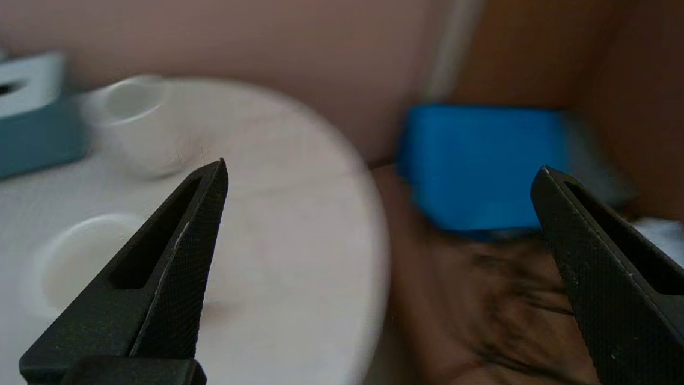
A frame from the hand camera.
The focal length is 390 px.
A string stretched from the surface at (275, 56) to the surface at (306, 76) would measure 71mm.
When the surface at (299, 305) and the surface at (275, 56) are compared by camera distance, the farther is the surface at (275, 56).
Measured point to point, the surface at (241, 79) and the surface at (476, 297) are 563mm apart.
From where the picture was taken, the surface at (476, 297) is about 672mm away.
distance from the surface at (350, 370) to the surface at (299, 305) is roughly 79mm
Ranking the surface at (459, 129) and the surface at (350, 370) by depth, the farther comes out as the surface at (459, 129).
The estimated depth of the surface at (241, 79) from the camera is 680mm.
